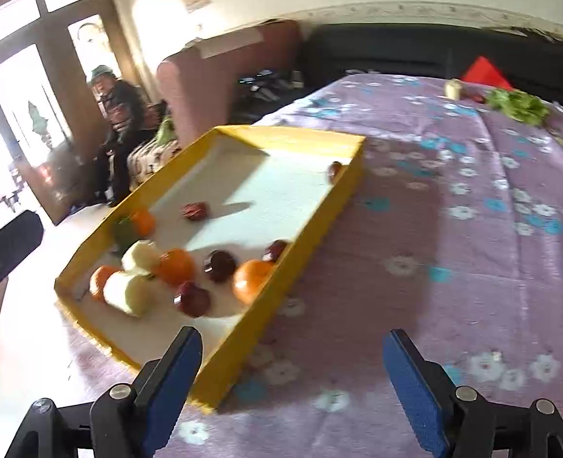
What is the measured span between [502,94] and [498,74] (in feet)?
2.02

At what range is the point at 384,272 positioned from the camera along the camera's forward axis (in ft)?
0.75

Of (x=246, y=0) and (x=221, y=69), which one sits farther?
(x=246, y=0)

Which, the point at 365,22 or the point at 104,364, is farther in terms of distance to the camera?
the point at 365,22

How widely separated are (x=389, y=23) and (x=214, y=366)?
174.5cm

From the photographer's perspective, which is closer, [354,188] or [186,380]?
[186,380]

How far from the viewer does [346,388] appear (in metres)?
0.17

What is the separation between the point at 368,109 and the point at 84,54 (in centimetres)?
316.2

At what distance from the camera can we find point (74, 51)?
205.5cm

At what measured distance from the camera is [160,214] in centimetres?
35.3

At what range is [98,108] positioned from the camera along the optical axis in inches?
98.34

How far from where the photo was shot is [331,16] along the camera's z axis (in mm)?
1499

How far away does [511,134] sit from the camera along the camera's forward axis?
0.35 meters

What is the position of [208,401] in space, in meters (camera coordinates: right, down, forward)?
(-0.046, 0.106, 0.160)

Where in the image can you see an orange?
(251, 288)

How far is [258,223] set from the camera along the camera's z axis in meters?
0.30

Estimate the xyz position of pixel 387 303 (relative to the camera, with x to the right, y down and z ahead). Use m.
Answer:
(0.078, 0.054, 0.206)

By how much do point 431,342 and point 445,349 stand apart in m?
0.01
